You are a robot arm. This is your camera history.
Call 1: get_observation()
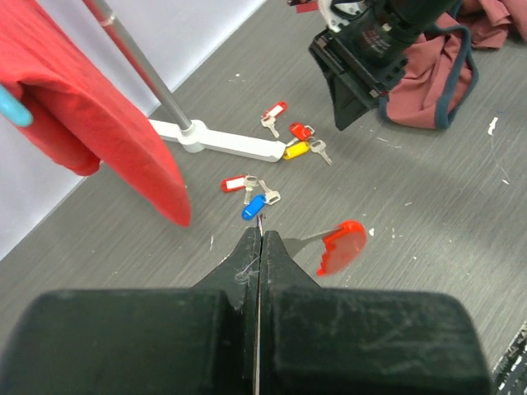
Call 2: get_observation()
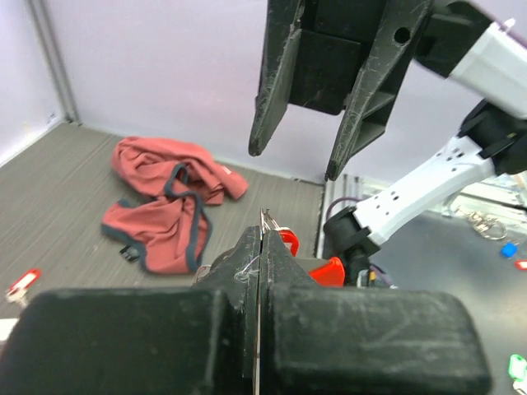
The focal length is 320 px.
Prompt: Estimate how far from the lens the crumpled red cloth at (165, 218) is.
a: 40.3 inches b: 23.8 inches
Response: b

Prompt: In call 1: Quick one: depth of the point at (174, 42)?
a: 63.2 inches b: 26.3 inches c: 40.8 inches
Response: b

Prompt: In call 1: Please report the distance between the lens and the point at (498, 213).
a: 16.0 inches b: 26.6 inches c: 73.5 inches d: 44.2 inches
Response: a

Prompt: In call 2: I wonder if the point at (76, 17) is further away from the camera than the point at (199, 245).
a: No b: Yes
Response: b

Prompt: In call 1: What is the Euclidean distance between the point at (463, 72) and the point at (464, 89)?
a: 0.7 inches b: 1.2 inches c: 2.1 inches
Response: b

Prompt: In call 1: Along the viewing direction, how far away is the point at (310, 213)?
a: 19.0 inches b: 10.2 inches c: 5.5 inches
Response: a

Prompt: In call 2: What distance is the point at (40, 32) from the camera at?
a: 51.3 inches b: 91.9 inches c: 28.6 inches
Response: c

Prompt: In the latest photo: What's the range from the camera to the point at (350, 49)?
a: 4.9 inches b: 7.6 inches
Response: b

